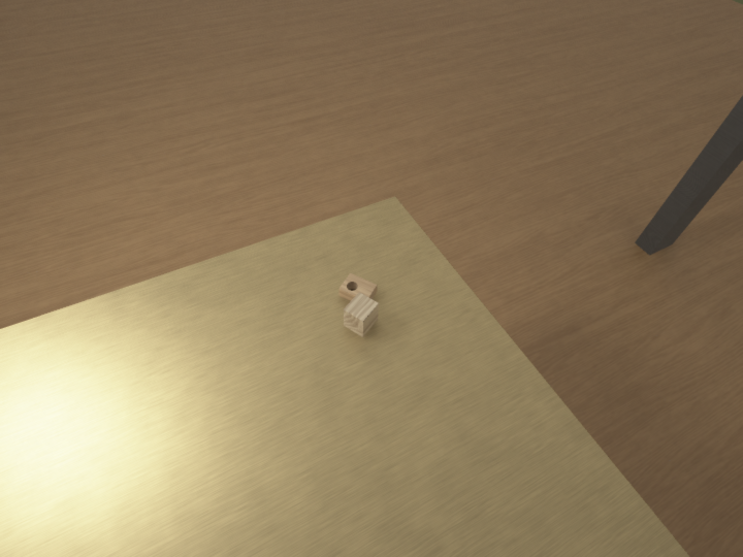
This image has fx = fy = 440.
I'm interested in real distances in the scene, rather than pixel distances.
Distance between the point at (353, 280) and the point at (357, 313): 105 mm
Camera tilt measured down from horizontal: 52°
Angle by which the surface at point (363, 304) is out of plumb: 90°
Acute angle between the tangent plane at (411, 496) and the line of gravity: 90°
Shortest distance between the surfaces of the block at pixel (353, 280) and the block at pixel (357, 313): 8 mm
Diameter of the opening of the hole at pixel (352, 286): 22 mm
